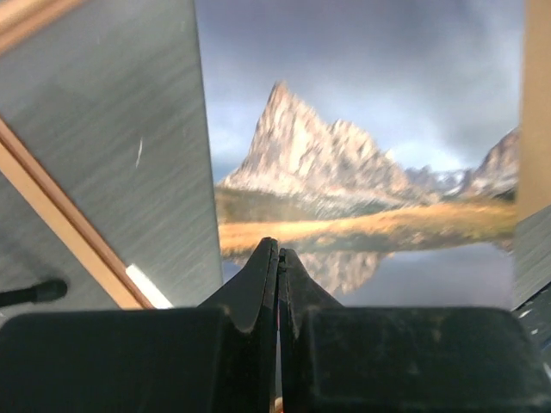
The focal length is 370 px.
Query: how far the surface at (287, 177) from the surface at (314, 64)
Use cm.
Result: about 10.5 cm
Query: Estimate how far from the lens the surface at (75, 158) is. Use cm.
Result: about 31.8 cm
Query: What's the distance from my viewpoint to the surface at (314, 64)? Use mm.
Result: about 337 mm
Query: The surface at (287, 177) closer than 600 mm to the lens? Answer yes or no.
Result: yes
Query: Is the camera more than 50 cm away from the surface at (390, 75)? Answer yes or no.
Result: no
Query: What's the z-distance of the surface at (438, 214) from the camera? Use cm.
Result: about 36.6 cm
